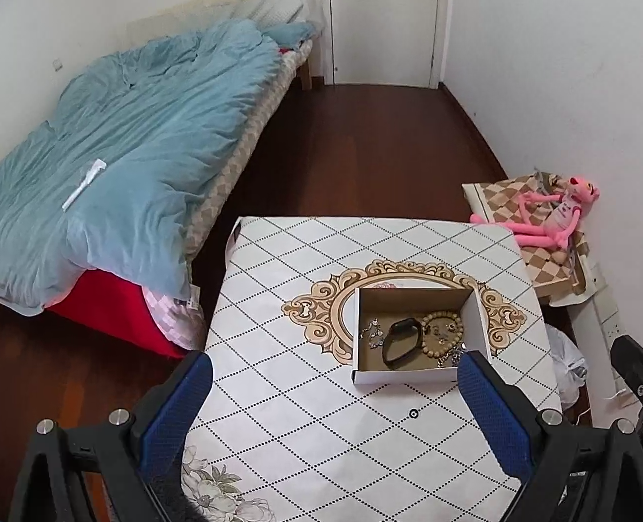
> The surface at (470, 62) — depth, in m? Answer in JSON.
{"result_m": 1.451}
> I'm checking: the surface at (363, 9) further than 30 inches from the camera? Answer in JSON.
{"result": true}
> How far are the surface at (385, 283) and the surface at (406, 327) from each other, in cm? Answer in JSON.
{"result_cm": 9.8}
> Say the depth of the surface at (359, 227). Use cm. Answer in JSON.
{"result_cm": 58.3}
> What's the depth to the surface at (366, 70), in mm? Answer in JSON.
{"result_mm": 2068}
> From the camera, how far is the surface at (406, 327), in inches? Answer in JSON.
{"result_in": 16.7}
